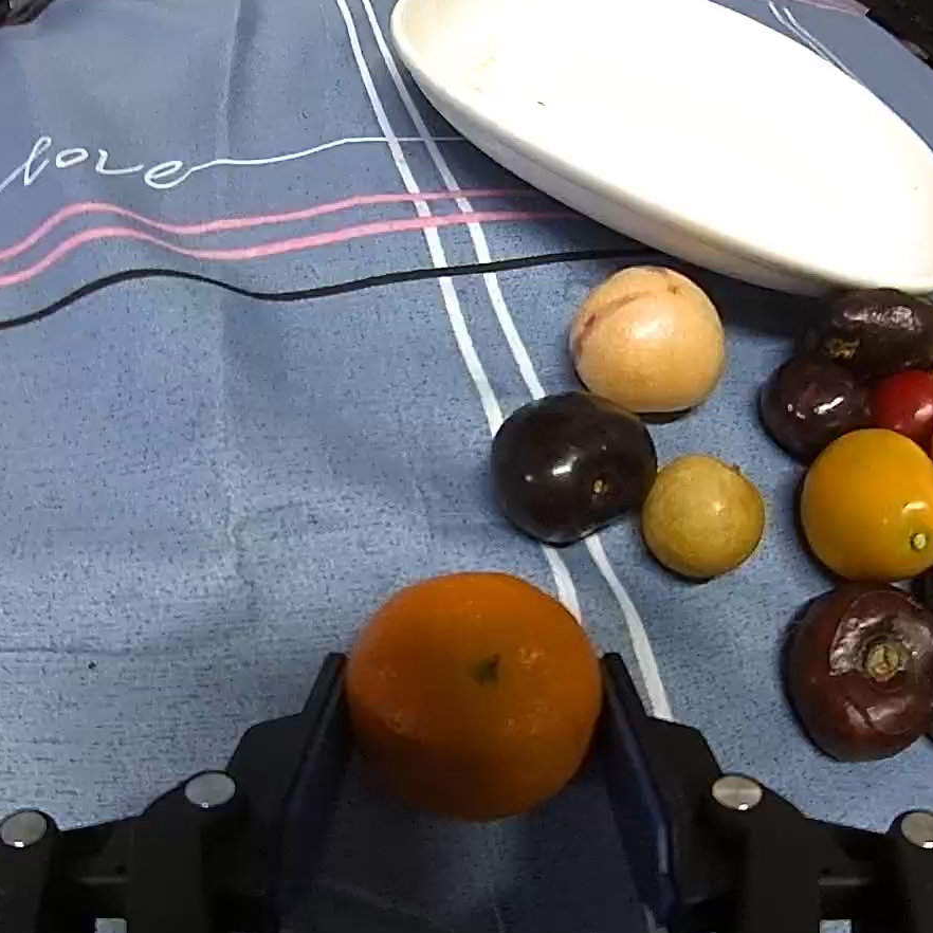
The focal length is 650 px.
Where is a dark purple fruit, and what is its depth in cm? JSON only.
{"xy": [573, 463], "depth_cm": 13.1}
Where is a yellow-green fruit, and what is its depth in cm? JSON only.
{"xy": [702, 515], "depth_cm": 13.1}
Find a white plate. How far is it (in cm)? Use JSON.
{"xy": [691, 129], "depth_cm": 23.0}
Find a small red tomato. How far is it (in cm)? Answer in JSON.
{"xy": [908, 401], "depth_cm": 15.1}
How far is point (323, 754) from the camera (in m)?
0.091
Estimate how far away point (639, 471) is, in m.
0.135
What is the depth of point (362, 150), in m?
0.201
